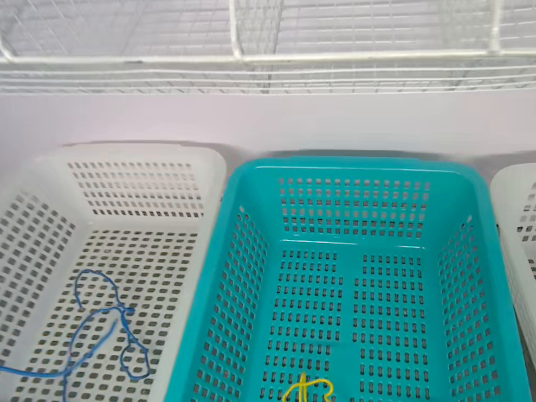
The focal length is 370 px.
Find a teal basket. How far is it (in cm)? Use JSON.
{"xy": [355, 287], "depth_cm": 41.9}
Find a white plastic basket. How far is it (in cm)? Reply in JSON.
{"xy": [112, 208], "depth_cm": 49.0}
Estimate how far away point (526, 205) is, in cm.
38.3
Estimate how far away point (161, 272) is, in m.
0.452
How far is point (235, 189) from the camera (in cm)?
38.3
